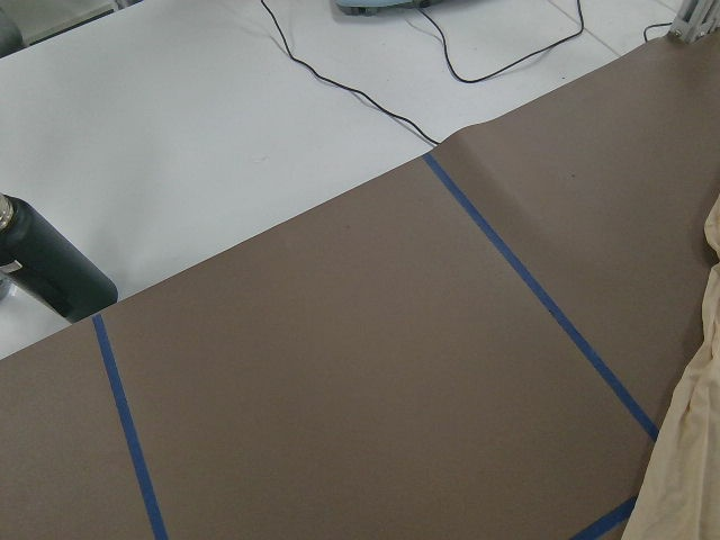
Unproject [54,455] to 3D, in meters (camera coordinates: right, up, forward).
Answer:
(-0.281, -0.167, 0.478)

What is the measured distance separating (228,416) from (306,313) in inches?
4.78

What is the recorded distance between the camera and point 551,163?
585 mm

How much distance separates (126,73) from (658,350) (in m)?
0.887

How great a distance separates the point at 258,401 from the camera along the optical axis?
48.5 cm

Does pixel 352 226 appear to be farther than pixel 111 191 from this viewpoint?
No

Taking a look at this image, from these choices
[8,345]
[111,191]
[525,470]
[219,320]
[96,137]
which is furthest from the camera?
[96,137]

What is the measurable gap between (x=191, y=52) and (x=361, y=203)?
0.528m

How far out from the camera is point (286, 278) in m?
0.546

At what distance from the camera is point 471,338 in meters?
0.495

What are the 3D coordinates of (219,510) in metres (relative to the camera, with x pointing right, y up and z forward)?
(-0.119, -0.201, 0.442)

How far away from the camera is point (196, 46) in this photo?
90.8cm

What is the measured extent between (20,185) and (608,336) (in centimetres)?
82.0

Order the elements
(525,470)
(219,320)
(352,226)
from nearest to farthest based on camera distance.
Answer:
(525,470), (219,320), (352,226)

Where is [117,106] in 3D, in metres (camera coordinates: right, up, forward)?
(-0.396, 0.272, 0.852)

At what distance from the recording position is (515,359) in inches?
18.96

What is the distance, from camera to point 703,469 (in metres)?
0.414

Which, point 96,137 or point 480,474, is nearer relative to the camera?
point 480,474

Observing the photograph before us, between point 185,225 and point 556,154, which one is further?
point 185,225

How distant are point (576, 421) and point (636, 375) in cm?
7.1

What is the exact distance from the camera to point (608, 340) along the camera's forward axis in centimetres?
48.2

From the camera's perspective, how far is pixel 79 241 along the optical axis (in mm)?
721

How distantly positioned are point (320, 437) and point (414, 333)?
0.426ft
